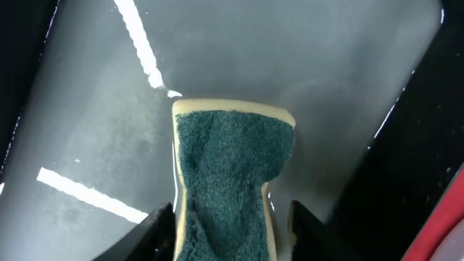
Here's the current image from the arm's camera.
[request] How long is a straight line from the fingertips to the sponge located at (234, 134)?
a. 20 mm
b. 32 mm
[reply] b
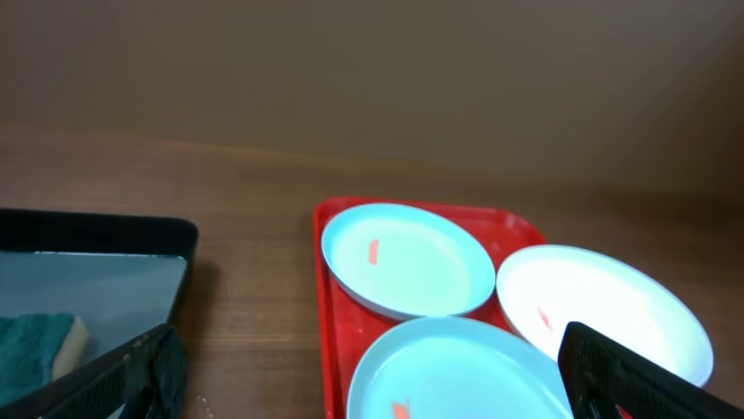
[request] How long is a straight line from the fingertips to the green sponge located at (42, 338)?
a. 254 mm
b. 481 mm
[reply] a
